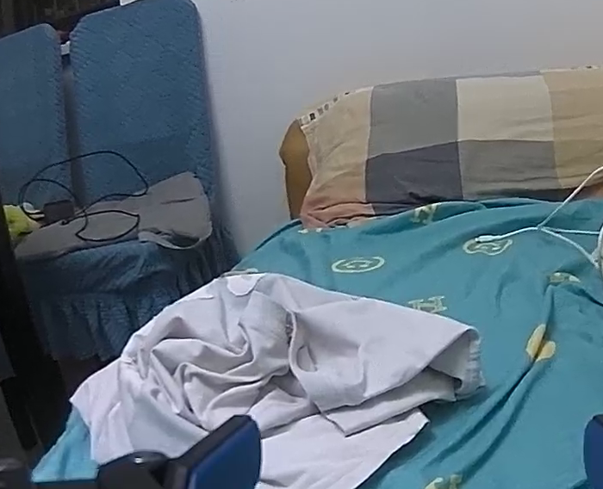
Is point [150, 397] farther from the camera than point [455, 228], or is it the other way around?
Answer:
point [455, 228]
What's nearer the camera in this picture, point [58, 343] or point [156, 128]?
Answer:
point [58, 343]
Which of these two is further from the camera: point [259, 384], point [474, 100]?
Answer:
point [474, 100]
